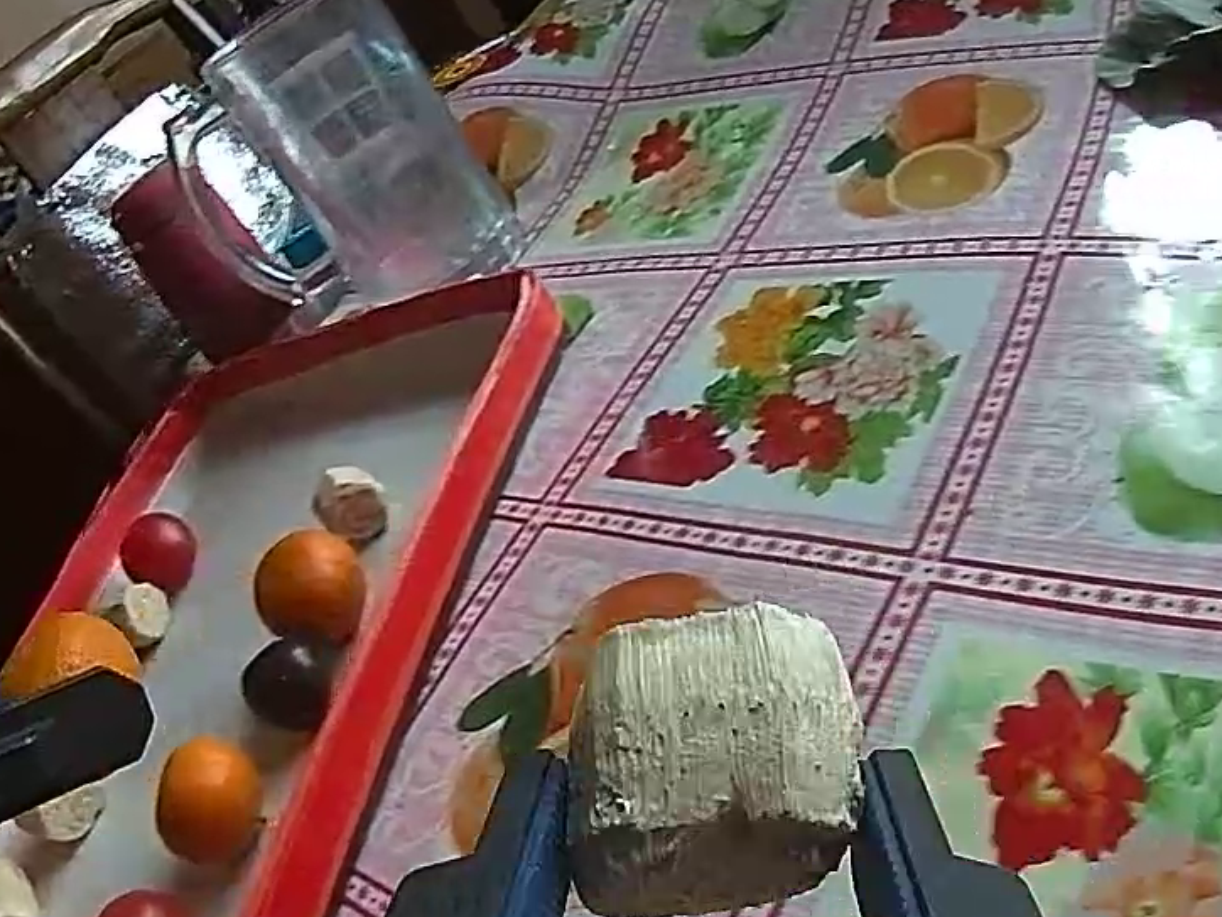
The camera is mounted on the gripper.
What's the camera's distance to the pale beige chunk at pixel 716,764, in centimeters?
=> 10.4 cm
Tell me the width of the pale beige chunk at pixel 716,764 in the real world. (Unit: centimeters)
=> 3.1 cm
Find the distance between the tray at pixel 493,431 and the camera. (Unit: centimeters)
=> 31.8 cm
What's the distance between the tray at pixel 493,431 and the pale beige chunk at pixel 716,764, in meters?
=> 0.230 m
